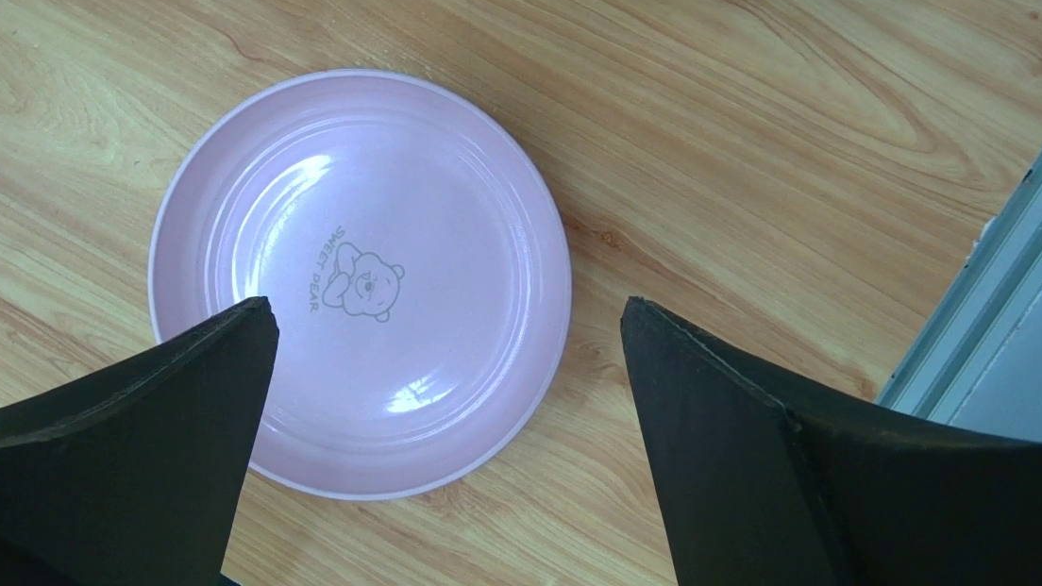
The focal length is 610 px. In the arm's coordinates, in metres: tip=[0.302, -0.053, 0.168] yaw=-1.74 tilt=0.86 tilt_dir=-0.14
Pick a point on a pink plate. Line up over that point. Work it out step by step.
Pink plate: pixel (358, 207)
Spot straight below the gripper: (464, 272)
Offset right in the image: about -0.051 m
Offset up in the image: about 0.032 m
Image right, in the arm's axes = (cos(yaw), sin(yaw)) = (cos(-1.74), sin(-1.74)) = (-0.168, -0.986)
Image up, in the arm's axes = (-sin(yaw), cos(yaw)) = (0.986, -0.168)
Move = offset right * image right + offset up * image up = -0.051 * (-0.168, -0.986) + 0.032 * (0.986, -0.168) = (0.040, 0.045) m
New position = tip + move = (0.302, -0.053) + (0.040, 0.045) = (0.342, -0.008) m
Distance to move = sqrt(0.040^2 + 0.045^2) = 0.060 m
Already lined up (within 0.02 m)? 0.060 >= 0.02, so no
